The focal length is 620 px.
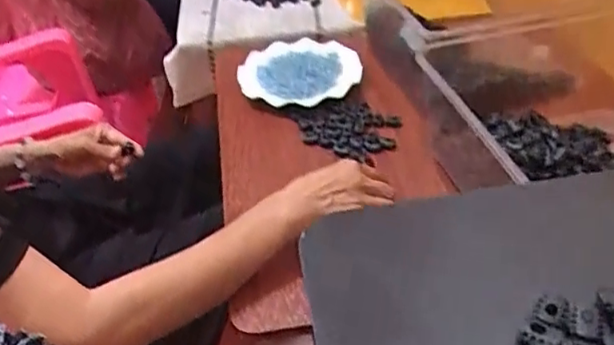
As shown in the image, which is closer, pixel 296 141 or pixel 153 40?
pixel 296 141

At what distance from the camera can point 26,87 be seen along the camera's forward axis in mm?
1402

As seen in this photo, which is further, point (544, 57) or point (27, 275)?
point (544, 57)

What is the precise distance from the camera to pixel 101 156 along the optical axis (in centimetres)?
85.4

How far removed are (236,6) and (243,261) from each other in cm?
80.8

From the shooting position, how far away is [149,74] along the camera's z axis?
1307 millimetres

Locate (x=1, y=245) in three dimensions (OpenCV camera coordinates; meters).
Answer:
(-0.285, 0.068, 0.576)

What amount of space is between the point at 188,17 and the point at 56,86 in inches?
12.70

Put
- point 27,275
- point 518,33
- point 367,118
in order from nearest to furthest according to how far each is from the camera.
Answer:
point 27,275
point 518,33
point 367,118

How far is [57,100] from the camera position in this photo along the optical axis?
52.60 inches

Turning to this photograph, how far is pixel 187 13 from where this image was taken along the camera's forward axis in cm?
131.5

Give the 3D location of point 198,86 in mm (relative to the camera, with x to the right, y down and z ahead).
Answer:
(-213, -169, 1213)

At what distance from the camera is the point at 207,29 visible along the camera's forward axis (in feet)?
4.110

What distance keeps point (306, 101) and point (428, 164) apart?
0.223m

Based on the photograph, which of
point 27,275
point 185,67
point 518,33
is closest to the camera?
point 27,275

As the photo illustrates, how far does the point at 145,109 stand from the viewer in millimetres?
1316

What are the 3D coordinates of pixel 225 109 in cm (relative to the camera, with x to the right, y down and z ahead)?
(-12.6, -9.9, 95.9)

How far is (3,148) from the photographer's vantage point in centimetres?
89.4

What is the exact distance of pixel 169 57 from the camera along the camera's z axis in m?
1.257

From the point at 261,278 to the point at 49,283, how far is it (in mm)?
202

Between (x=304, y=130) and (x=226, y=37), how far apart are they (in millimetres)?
408

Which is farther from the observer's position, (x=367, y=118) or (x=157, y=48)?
(x=157, y=48)

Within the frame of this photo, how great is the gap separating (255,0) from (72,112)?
0.491 metres
